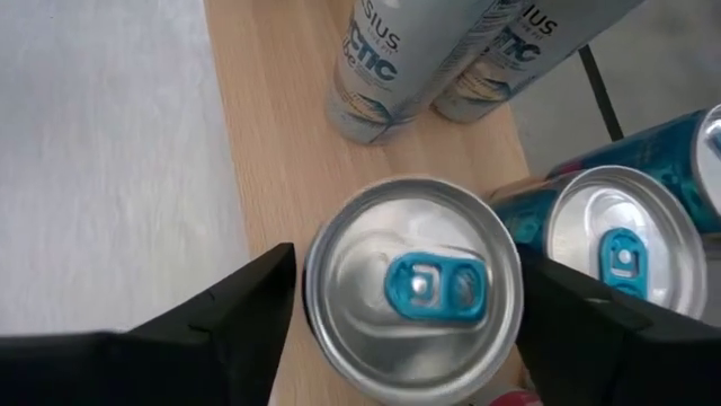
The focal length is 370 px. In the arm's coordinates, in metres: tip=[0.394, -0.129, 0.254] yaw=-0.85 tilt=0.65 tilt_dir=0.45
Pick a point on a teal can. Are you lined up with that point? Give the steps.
Teal can: at (614, 244)
Spot straight below the gripper: (392, 263)
Offset right in the image ≈ 0.060 m
Offset up in the image ≈ 0.005 m
Image right, in the arm's axes = (cos(yaw), sin(yaw)) = (cos(-0.85), sin(-0.85)) = (0.660, -0.751)
Image up, in the arm's axes = (-sin(yaw), cos(yaw)) = (0.751, 0.660)
Move = offset right × image right + offset up × image up = 0.060 × (0.660, -0.751) + 0.005 × (0.751, 0.660) = (0.043, -0.042) m
Target = tip + move = (0.394, -0.129) + (0.043, -0.042) = (0.437, -0.171) m
Length of the move = √(0.043² + (-0.042)²) = 0.060 m
Lined up (within 0.02 m)? 0.060 ≥ 0.02, so no
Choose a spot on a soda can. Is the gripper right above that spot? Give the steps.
Soda can: at (415, 287)
Spot straight below the gripper: (392, 263)
Offset right in the image ≈ -0.002 m
Offset up in the image ≈ -0.008 m
Image right, in the arm's axes = (cos(yaw), sin(yaw)) = (cos(-0.85), sin(-0.85)) = (0.660, -0.751)
Image up, in the arm's axes = (-sin(yaw), cos(yaw)) = (0.751, 0.660)
Move = offset right × image right + offset up × image up = -0.002 × (0.660, -0.751) + (-0.008) × (0.751, 0.660) = (-0.007, -0.004) m
Target = tip + move = (0.394, -0.129) + (-0.007, -0.004) = (0.387, -0.133) m
Length of the move = √((-0.007)² + (-0.004)²) = 0.008 m
Lined up (within 0.02 m)? 0.008 < 0.02, so yes
